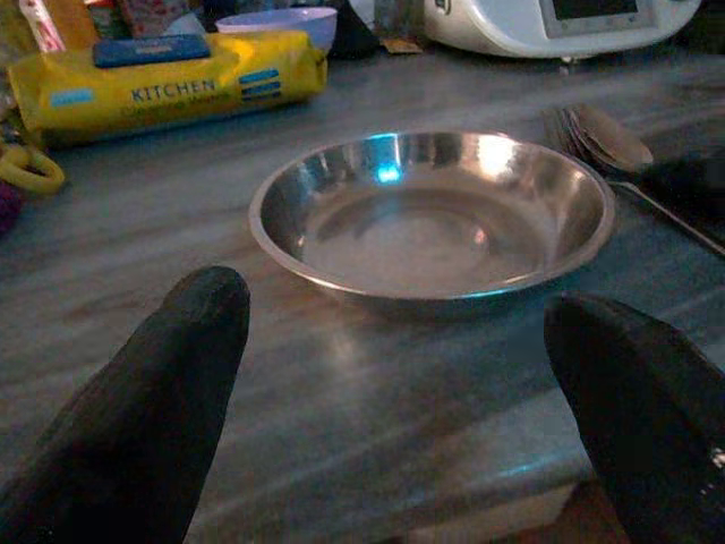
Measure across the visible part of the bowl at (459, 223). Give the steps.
Actual size ~ 14.5 cm
Edges: (250, 223), (612, 223)
Apparent size = 612 - 250 = 362 px
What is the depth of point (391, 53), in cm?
58.3
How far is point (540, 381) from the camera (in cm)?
15.5
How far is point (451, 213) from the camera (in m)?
0.24
